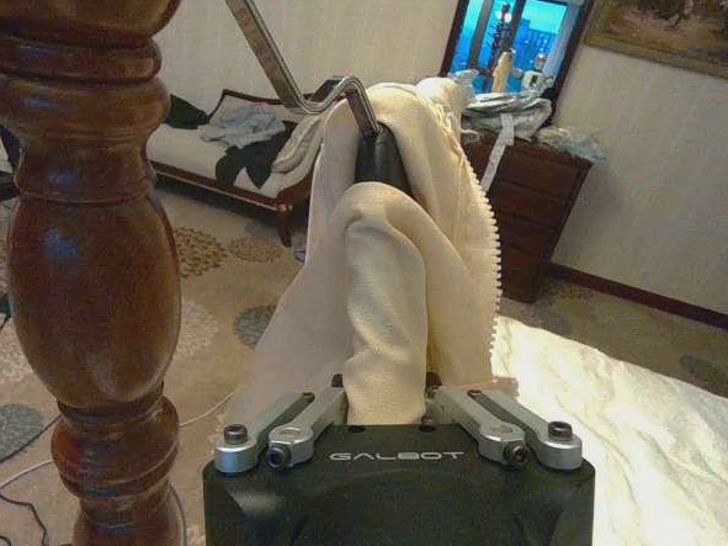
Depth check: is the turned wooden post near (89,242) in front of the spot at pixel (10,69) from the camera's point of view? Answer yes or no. No
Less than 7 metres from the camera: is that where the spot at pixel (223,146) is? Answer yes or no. Yes
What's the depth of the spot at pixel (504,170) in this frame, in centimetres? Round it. 265
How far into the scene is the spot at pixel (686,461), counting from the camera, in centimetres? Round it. 110
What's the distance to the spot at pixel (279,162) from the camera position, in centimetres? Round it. 276
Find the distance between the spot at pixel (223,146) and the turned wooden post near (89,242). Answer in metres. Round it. 2.97
